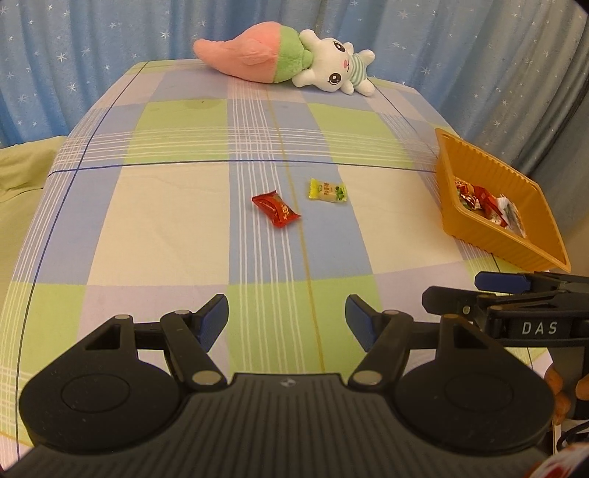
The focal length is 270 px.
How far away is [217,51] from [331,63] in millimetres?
233

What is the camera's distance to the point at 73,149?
322mm

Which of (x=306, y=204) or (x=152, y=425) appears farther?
(x=306, y=204)

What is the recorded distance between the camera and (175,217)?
11.19 inches

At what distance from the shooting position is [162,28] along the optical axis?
0.519 metres

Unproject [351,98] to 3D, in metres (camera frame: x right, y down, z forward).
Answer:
(0.137, -0.290, 0.531)

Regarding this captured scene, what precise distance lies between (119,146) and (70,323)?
0.262 m

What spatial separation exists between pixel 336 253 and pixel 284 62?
0.374 meters

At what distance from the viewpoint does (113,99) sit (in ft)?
1.371

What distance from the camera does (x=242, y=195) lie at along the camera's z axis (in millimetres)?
317

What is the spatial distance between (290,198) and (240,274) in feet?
0.379

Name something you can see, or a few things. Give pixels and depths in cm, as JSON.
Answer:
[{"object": "red candy", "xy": [276, 209], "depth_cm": 29.1}, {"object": "orange tray", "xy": [453, 206], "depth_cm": 28.6}, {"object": "yellow-green candy", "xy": [328, 190], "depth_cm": 33.0}, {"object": "pink carrot", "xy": [280, 59], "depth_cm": 43.5}, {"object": "table", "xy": [166, 221], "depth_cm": 28.0}]

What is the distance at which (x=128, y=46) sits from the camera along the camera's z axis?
53.8 centimetres

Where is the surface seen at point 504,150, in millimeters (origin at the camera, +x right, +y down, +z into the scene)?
(1054, -400, 983)

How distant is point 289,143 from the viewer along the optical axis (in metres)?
0.390

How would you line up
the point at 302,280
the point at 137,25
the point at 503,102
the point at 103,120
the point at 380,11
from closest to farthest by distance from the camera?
the point at 302,280
the point at 103,120
the point at 137,25
the point at 380,11
the point at 503,102

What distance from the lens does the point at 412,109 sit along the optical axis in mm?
575

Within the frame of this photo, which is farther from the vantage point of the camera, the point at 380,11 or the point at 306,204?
the point at 380,11
